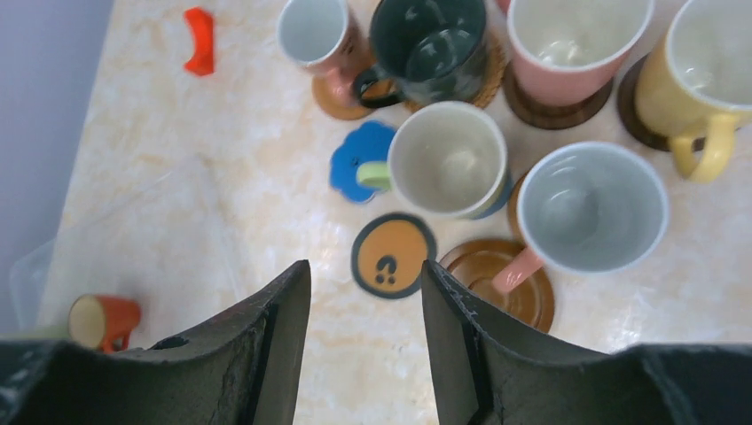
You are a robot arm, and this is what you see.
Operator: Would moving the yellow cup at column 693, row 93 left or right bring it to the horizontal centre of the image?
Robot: Left
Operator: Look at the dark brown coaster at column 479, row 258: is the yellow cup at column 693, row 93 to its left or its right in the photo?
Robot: Right
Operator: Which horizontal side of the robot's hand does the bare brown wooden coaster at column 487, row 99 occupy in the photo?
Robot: Right
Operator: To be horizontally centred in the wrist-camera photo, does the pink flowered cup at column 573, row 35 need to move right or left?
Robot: Left
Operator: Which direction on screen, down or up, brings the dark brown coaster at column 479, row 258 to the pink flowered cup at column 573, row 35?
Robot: Up
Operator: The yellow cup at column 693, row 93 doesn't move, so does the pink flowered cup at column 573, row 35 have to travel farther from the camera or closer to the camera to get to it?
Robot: Closer
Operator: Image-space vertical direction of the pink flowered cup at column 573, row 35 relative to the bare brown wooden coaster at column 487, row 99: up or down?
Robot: Up
